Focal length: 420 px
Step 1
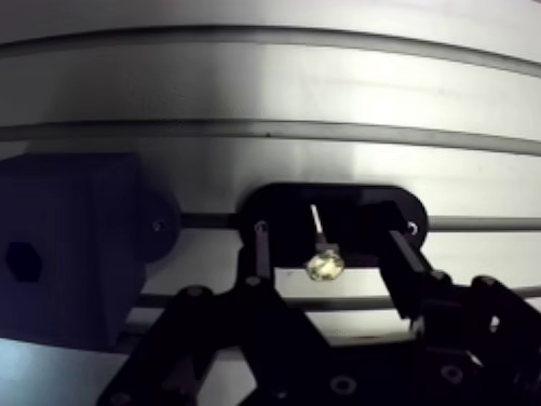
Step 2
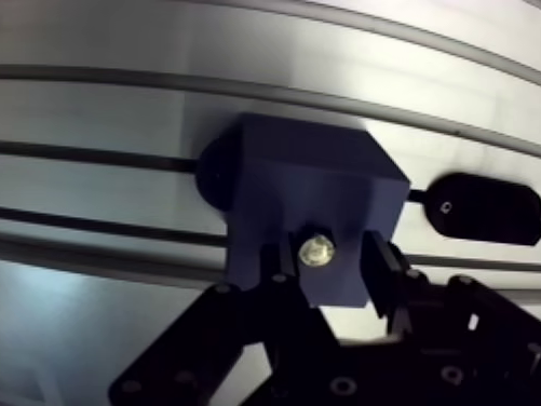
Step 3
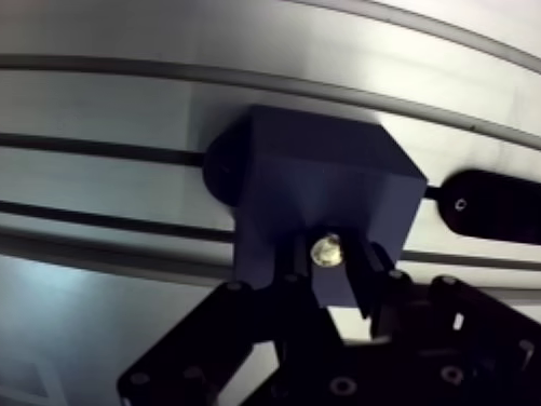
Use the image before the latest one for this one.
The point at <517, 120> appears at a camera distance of 24.1 centimetres.
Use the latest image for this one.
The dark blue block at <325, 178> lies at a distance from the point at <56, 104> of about 15.7 centimetres.
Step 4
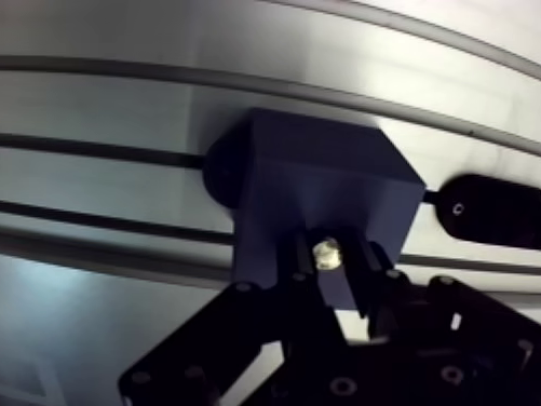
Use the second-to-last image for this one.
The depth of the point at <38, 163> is 22.7 centimetres.
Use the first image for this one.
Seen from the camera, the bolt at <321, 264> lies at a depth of 17.8 centimetres.
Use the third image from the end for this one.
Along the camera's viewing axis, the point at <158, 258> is 27.3 centimetres out.
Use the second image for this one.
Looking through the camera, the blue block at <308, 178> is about 17.2 centimetres away.
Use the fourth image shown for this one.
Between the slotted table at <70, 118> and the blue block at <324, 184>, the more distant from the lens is the slotted table.
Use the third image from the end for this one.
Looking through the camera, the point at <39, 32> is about 19.4 centimetres away.
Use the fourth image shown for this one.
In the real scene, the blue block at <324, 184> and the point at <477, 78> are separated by 13.0 centimetres, point to point.
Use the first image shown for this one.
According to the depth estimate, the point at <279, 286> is 23.3 centimetres from the camera.
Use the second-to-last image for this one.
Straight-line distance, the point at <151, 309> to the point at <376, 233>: 17.2 centimetres.
